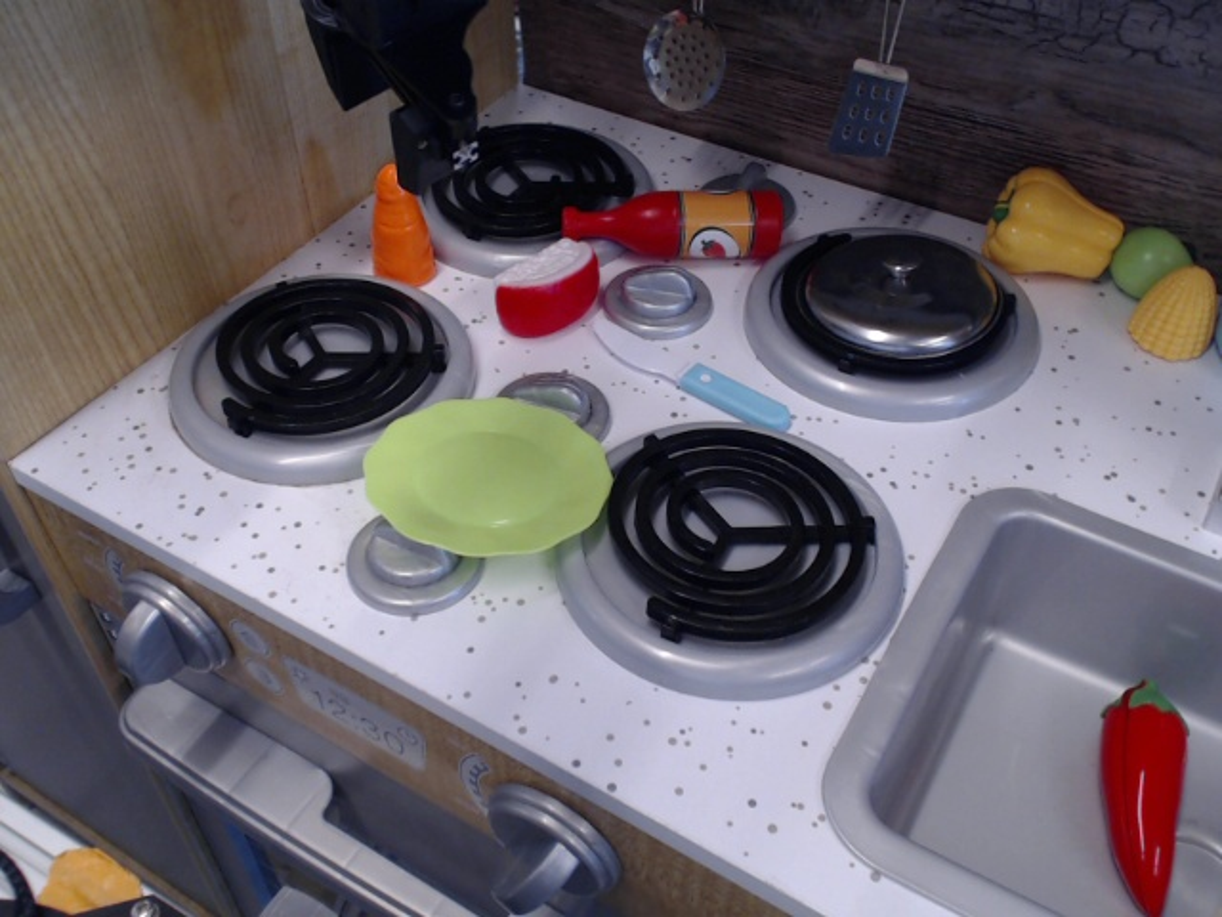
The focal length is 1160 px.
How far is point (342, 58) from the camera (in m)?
0.459
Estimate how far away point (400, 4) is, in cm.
38.8
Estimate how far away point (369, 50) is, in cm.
40.7
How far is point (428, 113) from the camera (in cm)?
41.4
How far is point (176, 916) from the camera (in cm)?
28.2
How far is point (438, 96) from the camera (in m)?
0.404
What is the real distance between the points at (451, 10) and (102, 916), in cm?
30.4
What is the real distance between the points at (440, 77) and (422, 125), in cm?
1.9
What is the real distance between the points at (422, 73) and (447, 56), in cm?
1.1
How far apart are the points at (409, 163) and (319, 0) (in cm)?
6.7
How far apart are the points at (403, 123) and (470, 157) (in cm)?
2.7
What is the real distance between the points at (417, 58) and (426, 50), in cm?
0.5
